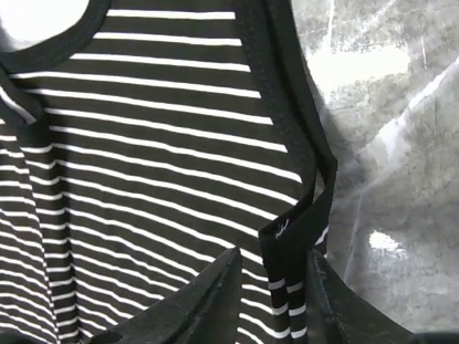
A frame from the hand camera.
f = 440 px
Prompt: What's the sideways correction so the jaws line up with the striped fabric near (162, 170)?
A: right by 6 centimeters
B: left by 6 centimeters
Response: B

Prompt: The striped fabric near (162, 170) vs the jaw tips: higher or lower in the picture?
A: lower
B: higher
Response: B

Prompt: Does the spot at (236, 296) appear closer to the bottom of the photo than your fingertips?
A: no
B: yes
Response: B

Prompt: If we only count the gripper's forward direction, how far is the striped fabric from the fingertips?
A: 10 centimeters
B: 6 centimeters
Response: B

